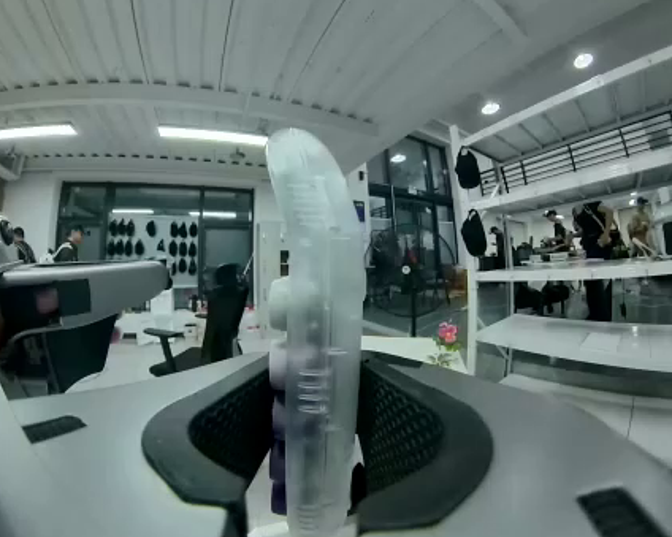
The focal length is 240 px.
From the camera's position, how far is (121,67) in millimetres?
1166

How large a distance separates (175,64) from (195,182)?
247.5 centimetres

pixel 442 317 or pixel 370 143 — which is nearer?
pixel 370 143

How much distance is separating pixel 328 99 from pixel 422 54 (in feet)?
3.464

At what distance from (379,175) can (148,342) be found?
19.044 ft

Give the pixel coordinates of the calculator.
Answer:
(314, 333)

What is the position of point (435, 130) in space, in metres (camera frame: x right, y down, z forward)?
(3.047, -4.039, 6.178)

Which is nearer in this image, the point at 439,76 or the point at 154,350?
the point at 439,76

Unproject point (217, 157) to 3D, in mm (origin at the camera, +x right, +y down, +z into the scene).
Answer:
(-1912, -1763, 3318)

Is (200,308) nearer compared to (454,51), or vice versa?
(454,51)

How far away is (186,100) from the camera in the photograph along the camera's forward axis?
165.9 centimetres

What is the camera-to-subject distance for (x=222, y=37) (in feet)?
3.927

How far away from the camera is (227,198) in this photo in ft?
12.804

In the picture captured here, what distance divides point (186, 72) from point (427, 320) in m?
4.016

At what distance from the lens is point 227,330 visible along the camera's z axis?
147.8cm

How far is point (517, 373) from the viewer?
1.657m

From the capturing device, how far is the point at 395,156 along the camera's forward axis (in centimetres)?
593.8

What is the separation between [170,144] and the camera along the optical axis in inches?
106.08
